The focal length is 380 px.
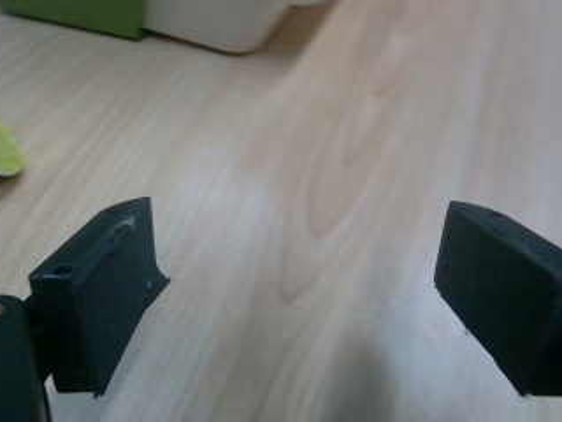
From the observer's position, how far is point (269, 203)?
157mm

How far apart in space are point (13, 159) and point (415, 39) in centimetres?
21.8

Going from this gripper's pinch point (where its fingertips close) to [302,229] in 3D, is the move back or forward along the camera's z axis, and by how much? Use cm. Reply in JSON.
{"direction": "forward", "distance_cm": 3.6}

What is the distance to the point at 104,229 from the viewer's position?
7.8cm

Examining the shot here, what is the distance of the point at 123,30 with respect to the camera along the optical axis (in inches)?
8.78

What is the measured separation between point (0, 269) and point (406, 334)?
15.2cm

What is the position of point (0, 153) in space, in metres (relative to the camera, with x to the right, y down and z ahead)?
(-0.126, -0.026, 0.164)

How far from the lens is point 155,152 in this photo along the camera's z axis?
0.17m

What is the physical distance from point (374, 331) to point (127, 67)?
0.620ft

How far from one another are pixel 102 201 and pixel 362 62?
0.494 feet

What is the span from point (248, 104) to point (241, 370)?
12.6 centimetres

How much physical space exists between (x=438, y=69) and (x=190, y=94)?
13.1cm

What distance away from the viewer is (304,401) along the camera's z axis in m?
0.12

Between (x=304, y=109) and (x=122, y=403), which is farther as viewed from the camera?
(x=304, y=109)

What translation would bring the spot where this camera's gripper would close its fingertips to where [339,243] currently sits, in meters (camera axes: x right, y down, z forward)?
(0.018, 0.005, 0.033)

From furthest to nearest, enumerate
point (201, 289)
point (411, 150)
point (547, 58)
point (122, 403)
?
point (547, 58), point (411, 150), point (201, 289), point (122, 403)

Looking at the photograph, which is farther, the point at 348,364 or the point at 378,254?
the point at 378,254

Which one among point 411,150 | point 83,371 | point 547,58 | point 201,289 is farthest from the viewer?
point 547,58

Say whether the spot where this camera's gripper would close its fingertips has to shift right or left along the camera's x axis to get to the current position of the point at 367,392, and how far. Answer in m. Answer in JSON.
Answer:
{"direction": "right", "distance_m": 0.023}

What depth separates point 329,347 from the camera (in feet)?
0.41

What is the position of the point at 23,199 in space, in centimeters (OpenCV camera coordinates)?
(-11.3, -0.5, 16.0)

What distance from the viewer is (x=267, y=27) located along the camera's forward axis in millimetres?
198

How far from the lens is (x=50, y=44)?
0.23m

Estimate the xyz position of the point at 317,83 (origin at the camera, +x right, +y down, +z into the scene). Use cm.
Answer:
(1.8, -6.6, 19.9)

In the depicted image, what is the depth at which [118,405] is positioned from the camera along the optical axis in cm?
11.5

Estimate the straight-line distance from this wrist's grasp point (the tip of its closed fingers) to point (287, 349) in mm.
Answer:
39

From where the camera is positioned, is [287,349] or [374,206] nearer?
[287,349]
